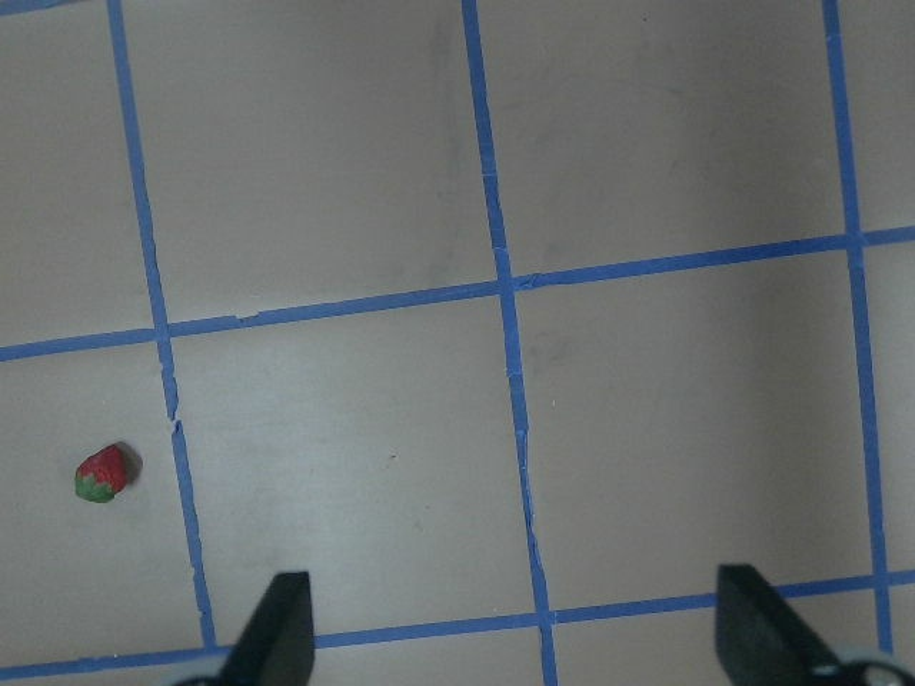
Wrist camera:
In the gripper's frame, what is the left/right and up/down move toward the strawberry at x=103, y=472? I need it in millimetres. left 258 mm, down 59 mm
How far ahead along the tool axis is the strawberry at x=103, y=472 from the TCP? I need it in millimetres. about 284 mm
